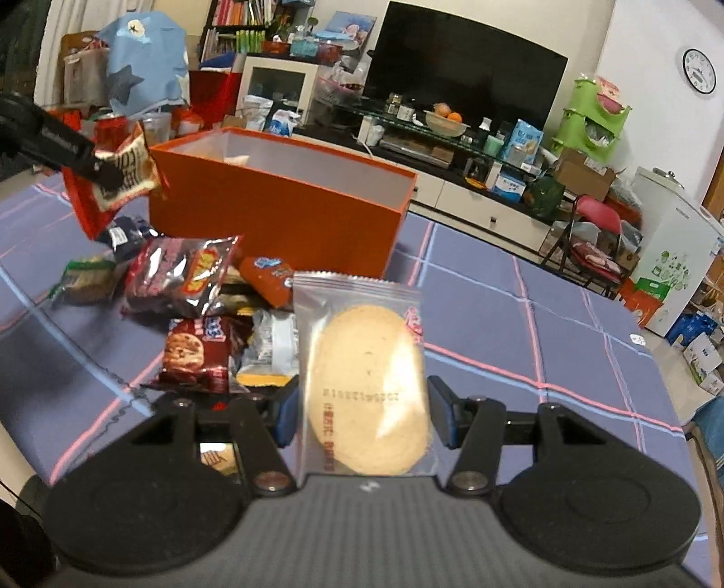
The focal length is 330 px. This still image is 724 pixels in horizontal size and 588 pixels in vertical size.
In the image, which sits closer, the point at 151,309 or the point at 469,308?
the point at 151,309

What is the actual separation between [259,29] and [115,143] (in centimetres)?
189.5

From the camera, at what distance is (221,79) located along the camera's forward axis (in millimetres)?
1469

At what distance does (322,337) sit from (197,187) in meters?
0.255

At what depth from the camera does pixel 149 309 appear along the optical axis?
0.223 m

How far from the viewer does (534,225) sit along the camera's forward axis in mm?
1471

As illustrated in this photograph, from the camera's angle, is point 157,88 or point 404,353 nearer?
point 404,353

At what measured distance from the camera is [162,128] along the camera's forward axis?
440 mm

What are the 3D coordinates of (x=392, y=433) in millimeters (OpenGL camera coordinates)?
(7, -48, -116)

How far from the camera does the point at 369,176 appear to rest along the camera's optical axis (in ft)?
1.380

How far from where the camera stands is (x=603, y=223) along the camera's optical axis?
1262mm

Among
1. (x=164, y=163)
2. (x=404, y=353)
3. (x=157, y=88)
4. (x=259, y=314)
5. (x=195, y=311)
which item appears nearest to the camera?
(x=404, y=353)

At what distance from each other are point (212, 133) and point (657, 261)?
200.6 cm

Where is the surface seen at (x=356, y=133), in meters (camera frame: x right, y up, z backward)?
(-0.093, 0.908, -1.672)

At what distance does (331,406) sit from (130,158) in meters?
0.252

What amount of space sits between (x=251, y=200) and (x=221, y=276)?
0.307 feet

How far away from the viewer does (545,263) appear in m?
1.440

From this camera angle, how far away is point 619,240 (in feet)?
4.146

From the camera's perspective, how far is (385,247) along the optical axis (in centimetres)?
29.3

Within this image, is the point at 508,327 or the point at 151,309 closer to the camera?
the point at 151,309

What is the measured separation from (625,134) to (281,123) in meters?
2.099

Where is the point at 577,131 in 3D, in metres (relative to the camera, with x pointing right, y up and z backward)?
(1.135, 0.941, -1.449)

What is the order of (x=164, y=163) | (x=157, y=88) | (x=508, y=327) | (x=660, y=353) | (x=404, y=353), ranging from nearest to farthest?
(x=404, y=353)
(x=164, y=163)
(x=508, y=327)
(x=157, y=88)
(x=660, y=353)
